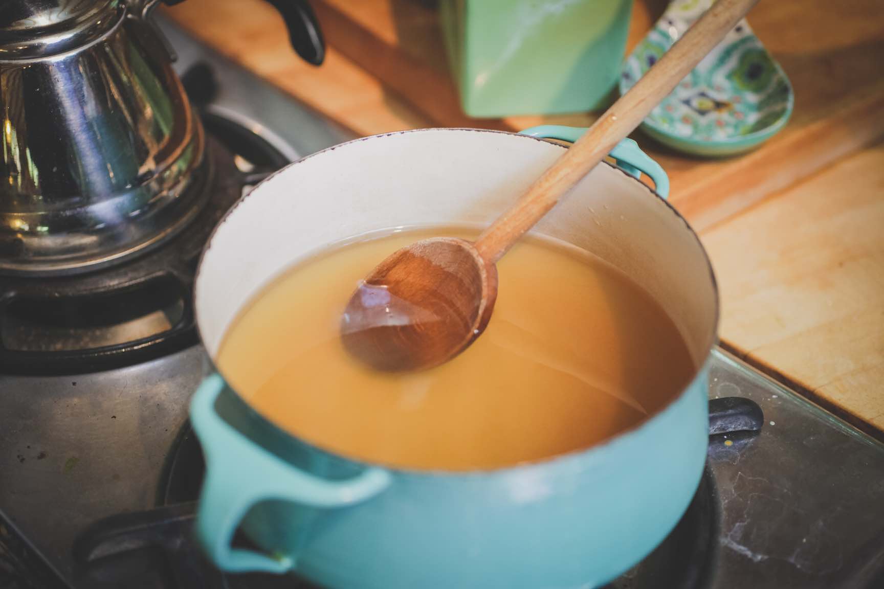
Lengthwise, the pot rim at pixel (498, 470) comes in at around 7.5 in.
